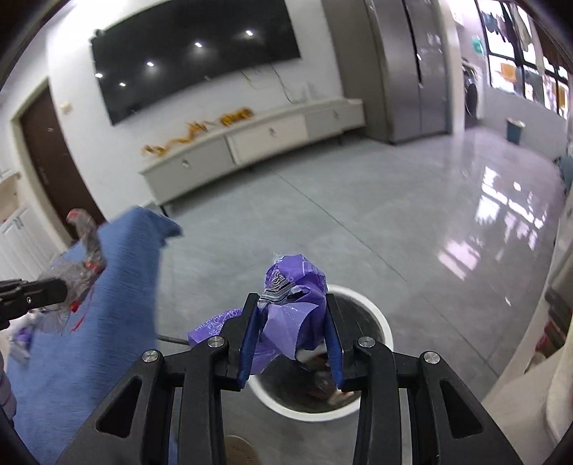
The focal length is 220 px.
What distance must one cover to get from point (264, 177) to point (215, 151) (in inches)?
15.75

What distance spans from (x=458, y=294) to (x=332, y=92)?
1.91 m

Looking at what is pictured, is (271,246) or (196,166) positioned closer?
(271,246)

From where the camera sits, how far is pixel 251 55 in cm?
118.7

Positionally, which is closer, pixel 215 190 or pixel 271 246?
pixel 271 246

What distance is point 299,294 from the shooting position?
0.356 ft

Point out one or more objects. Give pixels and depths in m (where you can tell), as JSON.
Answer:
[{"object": "bin", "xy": [385, 322], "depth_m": 0.323}, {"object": "crumpled purple packet", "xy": [295, 304]}]

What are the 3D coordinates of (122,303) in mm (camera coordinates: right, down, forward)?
(-232, 82, 232)

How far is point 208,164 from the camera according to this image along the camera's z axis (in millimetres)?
1360

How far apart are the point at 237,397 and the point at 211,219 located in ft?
3.23

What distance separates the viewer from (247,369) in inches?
3.06

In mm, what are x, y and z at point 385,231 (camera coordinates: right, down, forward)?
(393, -52, 856)

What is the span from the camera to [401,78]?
1.19 meters

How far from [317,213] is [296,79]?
130.7 centimetres

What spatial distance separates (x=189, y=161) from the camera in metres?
1.29

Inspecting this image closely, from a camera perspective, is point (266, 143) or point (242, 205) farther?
point (266, 143)

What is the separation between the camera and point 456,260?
65.4 centimetres

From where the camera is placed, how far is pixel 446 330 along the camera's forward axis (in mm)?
491
